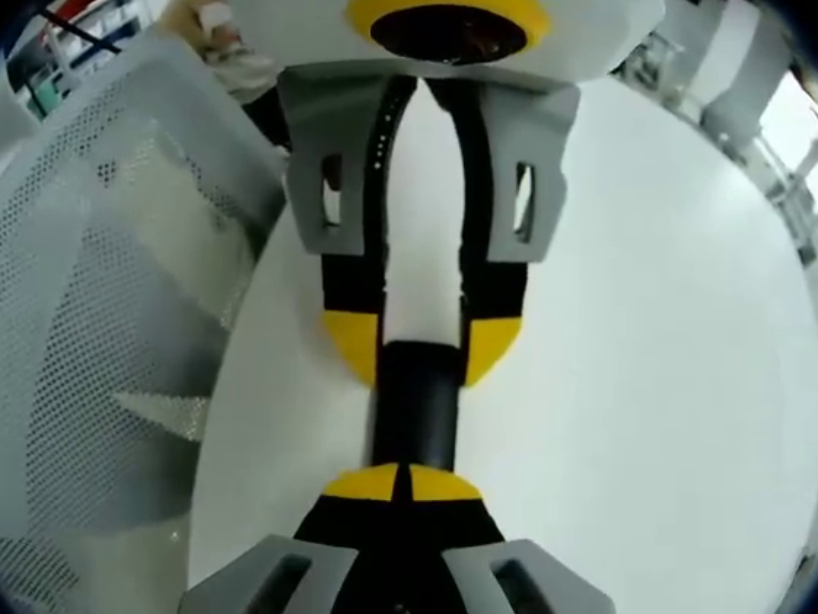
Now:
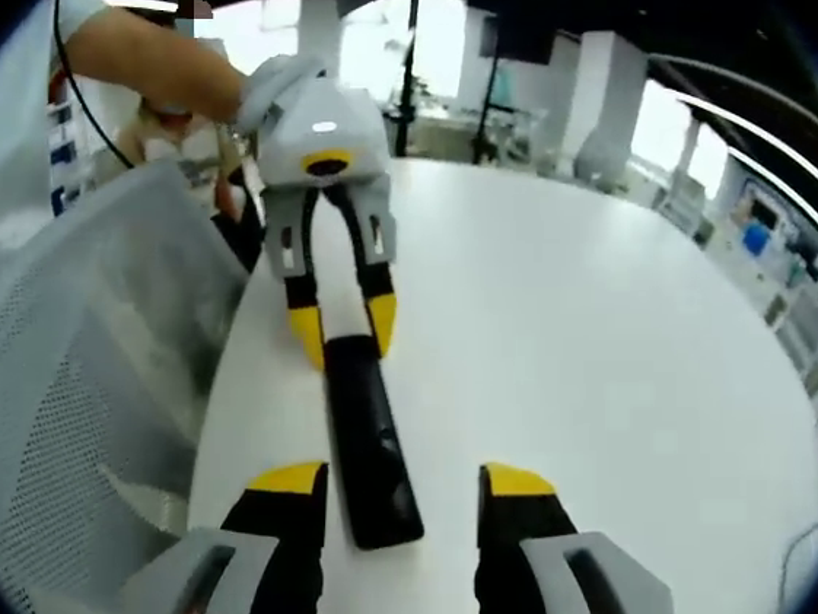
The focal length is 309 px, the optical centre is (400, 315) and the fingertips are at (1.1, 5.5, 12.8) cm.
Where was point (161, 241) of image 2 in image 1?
[166, 141]
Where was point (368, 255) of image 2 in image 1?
[494, 243]
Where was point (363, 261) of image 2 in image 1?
[482, 249]
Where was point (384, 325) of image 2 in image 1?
[486, 353]
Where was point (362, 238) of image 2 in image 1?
[493, 204]
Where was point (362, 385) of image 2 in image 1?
[420, 418]
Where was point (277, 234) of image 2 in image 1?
[313, 163]
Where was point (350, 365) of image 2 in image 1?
[413, 388]
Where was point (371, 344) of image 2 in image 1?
[454, 363]
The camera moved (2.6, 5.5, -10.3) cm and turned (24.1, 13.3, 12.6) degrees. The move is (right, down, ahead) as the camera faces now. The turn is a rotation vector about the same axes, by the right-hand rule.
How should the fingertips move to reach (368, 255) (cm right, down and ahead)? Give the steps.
In image 1: (494, 243)
Lens distortion: small
With the camera's turn undone = (494, 243) rotated by (-24.1, -13.3, -12.6) degrees = (415, 365)
Disparity in y = 365 - 255 = 110 px
Pixels from centre = 365 - 315 = 50 px
Depth = (focal length × move down - pixels from centre × move ahead) / disparity = (309 × 5.5 - 50 × (-10.3)) / 110 = (1699.5 - (-515)) / 110 = 2214.5 / 110 = 20.1 cm
Right of the camera = (x - centre x) × depth / focal length = (368 - 400) × 20.1 / 309 = -2.1 cm
Down from the camera = (y - centre y) × depth / focal length = (255 - 315) × 20.1 / 309 = -3.9 cm
From the fingertips = (right, down, depth) - fingertips = (-2.1, -3.9, 20.1) - (1.1, 5.5, 12.8) = (-3.2, -9.4, 7.3) cm
Between the fingers? no
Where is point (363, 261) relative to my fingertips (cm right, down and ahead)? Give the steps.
In image 1: (482, 249)
Lens distortion: small
With the camera's turn undone = (482, 249) rotated by (-24.1, -13.3, -12.6) degrees = (406, 372)
Disparity in y = 372 - 261 = 111 px
Pixels from centre = 372 - 315 = 57 px
Depth = (focal length × move down - pixels from centre × move ahead) / disparity = (309 × 5.5 - 57 × (-10.3)) / 111 = (1699.5 - (-587.1)) / 111 = 2286.6 / 111 = 20.6 cm
Right of the camera = (x - centre x) × depth / focal length = (363 - 400) × 20.6 / 309 = -2.5 cm
Down from the camera = (y - centre y) × depth / focal length = (261 - 315) × 20.6 / 309 = -3.6 cm
From the fingertips = (right, down, depth) - fingertips = (-2.5, -3.6, 20.6) - (1.1, 5.5, 12.8) = (-3.6, -9.1, 7.8) cm
Between the fingers? no
